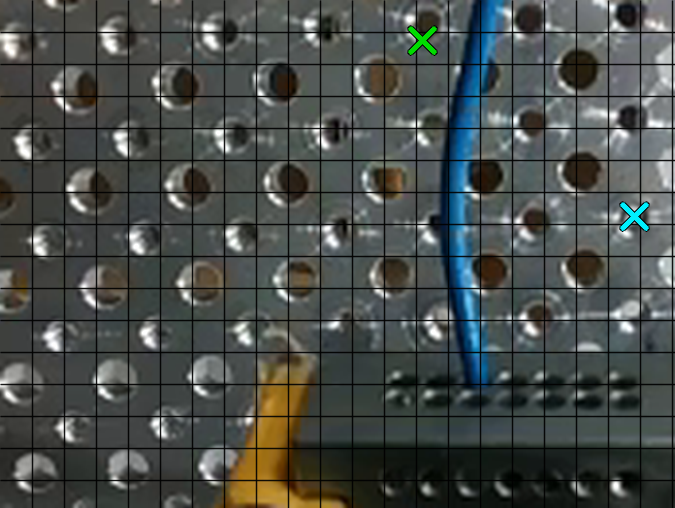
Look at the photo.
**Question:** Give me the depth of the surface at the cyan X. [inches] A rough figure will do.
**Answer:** The camera is 9 inches from the surface at the cyan X.

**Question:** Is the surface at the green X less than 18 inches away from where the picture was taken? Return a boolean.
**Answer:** true

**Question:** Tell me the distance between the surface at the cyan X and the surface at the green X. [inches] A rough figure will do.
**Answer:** About 2 inches apart.

